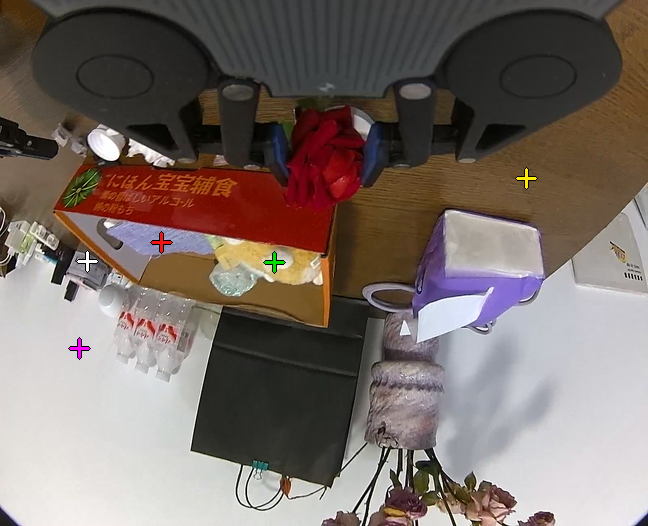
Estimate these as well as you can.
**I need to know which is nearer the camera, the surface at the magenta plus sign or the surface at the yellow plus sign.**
The surface at the yellow plus sign, I think.

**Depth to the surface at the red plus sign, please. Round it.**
Around 31 cm.

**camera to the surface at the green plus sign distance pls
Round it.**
It's about 25 cm away.

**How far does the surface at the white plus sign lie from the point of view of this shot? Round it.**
I'd estimate 61 cm.

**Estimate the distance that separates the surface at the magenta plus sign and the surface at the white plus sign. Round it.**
Roughly 24 cm.

